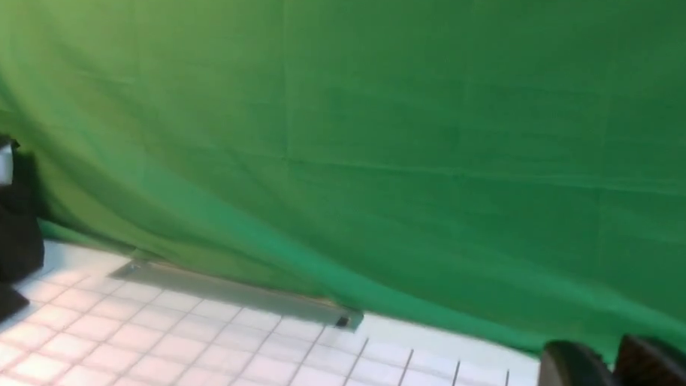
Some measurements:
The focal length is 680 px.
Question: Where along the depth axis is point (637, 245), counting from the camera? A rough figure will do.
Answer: 64 cm.

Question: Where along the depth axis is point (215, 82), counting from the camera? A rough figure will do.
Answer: 70 cm.

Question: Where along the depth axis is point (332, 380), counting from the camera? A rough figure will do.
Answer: 65 cm.

